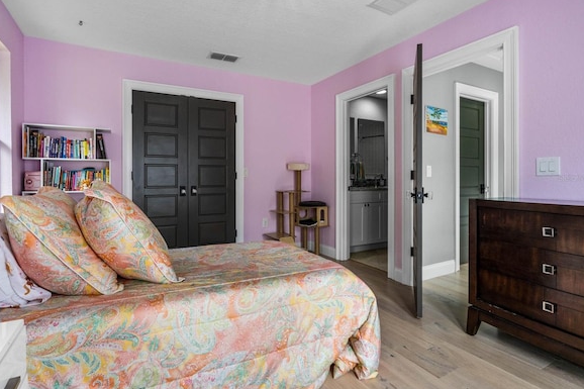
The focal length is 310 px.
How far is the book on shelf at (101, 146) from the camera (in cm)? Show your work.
Edge pixels: (99, 133), (101, 159)
Physical span ~ 27.4 cm
Apparent span = sqrt((101 - 99)**2 + (159 - 133)**2) = 26 px
Depth = focal length * physical span / apparent span = 310 * 27.4 / 26 = 326.7 cm
